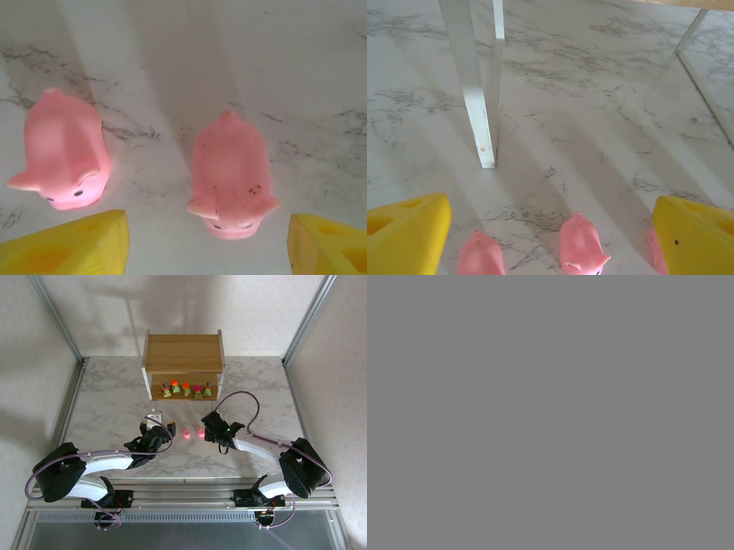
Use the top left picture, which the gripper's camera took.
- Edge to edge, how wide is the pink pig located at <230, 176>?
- Close to 3.7 cm.
